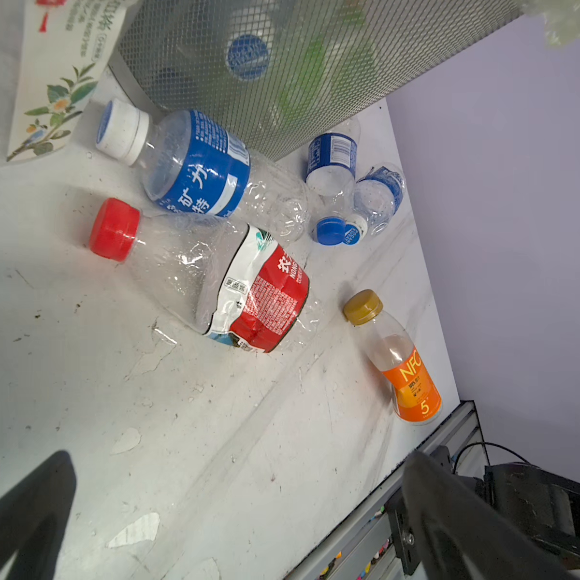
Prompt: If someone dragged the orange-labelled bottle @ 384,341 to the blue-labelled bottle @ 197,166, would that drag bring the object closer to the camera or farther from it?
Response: closer

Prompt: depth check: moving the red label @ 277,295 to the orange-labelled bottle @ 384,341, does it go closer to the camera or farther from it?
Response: farther

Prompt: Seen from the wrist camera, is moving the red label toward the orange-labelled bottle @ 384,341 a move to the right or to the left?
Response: right

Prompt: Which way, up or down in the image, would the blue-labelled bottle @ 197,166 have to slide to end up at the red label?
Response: down

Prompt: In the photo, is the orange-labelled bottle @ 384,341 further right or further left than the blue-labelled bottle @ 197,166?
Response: right

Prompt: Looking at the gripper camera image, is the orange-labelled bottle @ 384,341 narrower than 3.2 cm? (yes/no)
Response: No

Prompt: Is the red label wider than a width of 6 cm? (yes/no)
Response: No

